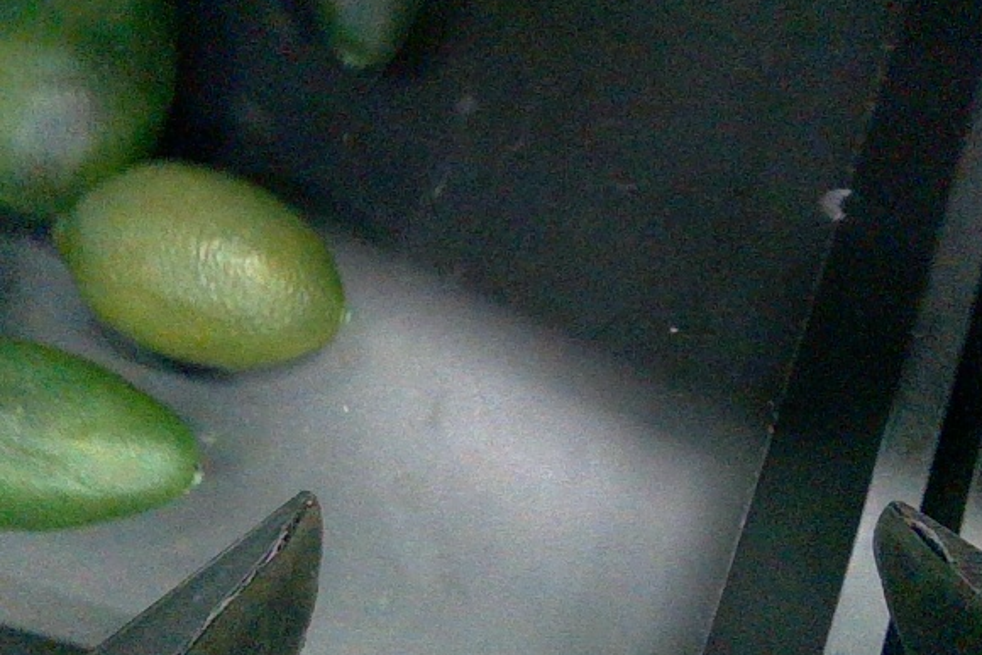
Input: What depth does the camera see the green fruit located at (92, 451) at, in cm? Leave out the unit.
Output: 18.5
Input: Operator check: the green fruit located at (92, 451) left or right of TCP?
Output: left
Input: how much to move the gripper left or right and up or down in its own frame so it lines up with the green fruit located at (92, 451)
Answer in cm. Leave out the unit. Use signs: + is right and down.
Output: -13.3, 4.2
